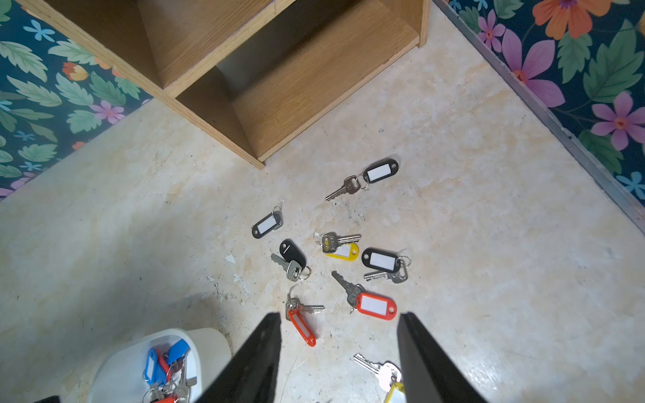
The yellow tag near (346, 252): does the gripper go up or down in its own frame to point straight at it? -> down
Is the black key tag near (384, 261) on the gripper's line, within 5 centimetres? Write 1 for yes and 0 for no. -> 0
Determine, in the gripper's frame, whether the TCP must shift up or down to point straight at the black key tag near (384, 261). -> down
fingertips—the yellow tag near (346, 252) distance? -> 20.2 centimetres
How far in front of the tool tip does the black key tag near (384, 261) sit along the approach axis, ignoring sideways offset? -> 15.3 centimetres
